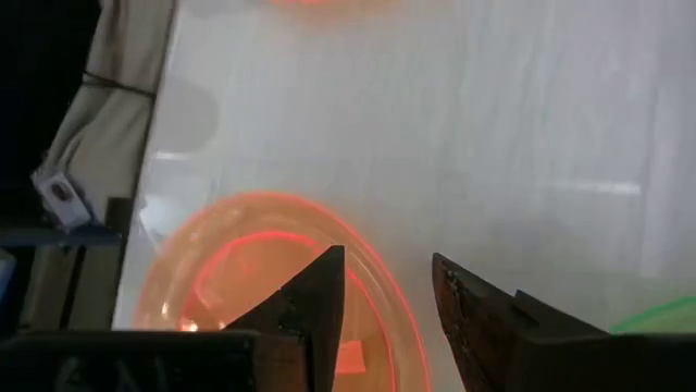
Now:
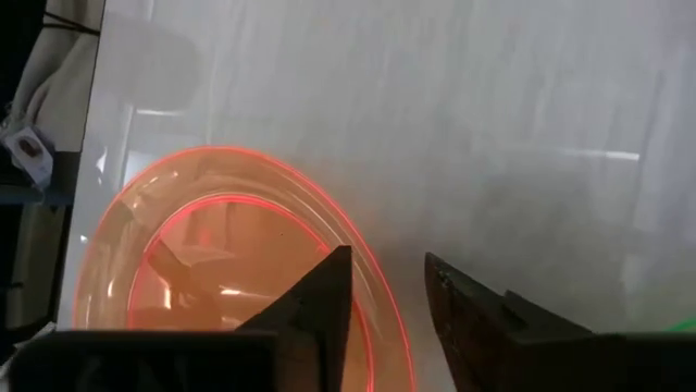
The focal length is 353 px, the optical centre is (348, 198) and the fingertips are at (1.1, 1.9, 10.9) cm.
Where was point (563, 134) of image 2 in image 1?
[556, 169]
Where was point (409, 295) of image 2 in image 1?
[423, 308]
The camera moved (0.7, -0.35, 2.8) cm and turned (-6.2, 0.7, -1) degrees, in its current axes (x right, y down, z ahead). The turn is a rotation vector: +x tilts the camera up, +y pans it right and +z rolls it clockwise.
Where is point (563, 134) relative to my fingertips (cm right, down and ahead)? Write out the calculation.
Match in image 1: (556, 169)
Lens distortion: small
Corrected for the turn = (556, 169) rotated by (6.2, -0.7, 1) degrees = (554, 134)
Shift in x = 554 - 563 = -9 px, too small to triangulate
Estimated depth ≈ 9.9 cm
Right of the camera = (x - centre x) · depth / focal length = (563 - 348) · 9.9 / 353 = 6.0 cm
Down from the camera = (y - centre y) · depth / focal length = (134 - 198) · 9.9 / 353 = -1.8 cm
Offset = (right, down, depth) - fingertips = (6.0, -1.8, 9.9) - (1.1, 1.9, 10.9) = (4.9, -3.7, -1.0) cm
Would closing now pinch that exact spot? no
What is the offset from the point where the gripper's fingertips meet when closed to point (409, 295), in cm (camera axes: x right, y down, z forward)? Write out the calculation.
Match in image 1: (423, 308)
Lens distortion: small
Corrected for the turn = (423, 308) rotated by (6.2, -0.7, 1) degrees = (415, 268)
Shift in y = 268 - 295 = -27 px
Pixels from centre = 268 - 198 = 70 px
Depth = (focal length · move down - pixels from centre · move ahead) / shift = (353 · (-0.35) - 70 · 2.8) / (-27) = (-123.55 - 196) / (-27) = -319.55 / (-27) = 11.8 cm
Right of the camera = (x - centre x) · depth / focal length = (409 - 348) · 11.8 / 353 = 2.0 cm
Down from the camera = (y - centre y) · depth / focal length = (295 - 198) · 11.8 / 353 = 3.2 cm
Offset = (right, down, depth) - fingertips = (2.0, 3.2, 11.8) - (1.1, 1.9, 10.9) = (0.9, 1.3, 0.9) cm
Would closing now pinch that exact spot? maybe
